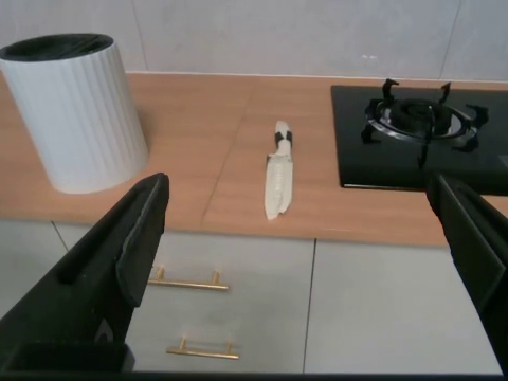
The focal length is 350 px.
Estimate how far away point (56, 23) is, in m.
0.926
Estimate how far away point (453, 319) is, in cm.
58.5
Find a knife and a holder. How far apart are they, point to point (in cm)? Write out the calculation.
Knife: at (278, 182), depth ≈ 52.4 cm
Holder: at (76, 111), depth ≈ 44.5 cm
Offset in the image plane ≈ 27.8 cm
Depth offset = 52.4 − 44.5 = 7.9 cm
Total distance = √(offset in the image plane² + depth offset²) = √(27.8² + 7.9²) = 28.9 cm
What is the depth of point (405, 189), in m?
0.525
